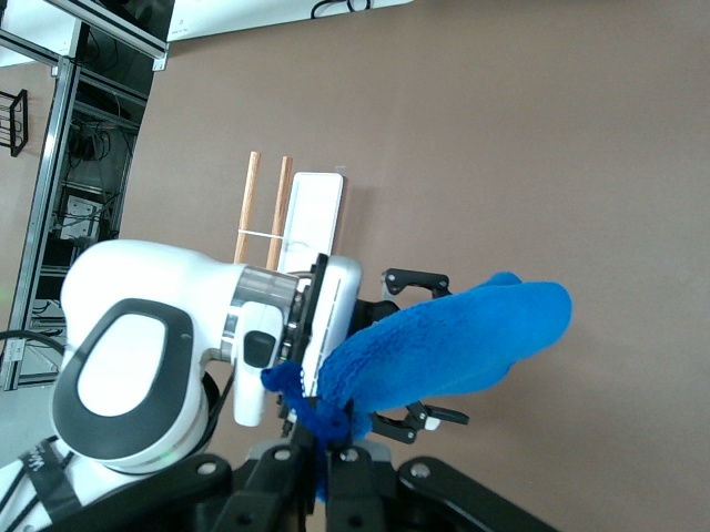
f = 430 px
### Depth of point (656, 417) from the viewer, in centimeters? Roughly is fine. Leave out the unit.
44

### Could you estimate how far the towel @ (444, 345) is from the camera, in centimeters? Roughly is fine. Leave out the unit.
17

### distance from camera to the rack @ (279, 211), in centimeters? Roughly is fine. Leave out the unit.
67

